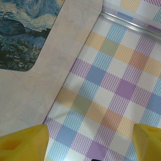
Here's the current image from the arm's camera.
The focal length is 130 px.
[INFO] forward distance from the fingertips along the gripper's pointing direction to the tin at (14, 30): 0.058 m
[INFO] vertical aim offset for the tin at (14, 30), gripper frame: up: 0.062 m
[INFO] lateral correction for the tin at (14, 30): left: 0.068 m
